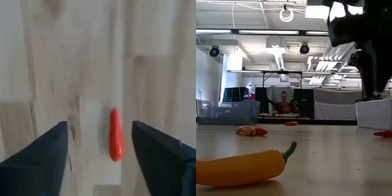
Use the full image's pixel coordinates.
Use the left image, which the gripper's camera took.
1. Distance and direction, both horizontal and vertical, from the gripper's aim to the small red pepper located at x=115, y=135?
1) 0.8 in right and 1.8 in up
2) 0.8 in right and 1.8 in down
2
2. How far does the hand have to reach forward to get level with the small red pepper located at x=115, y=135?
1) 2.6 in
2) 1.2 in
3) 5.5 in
1
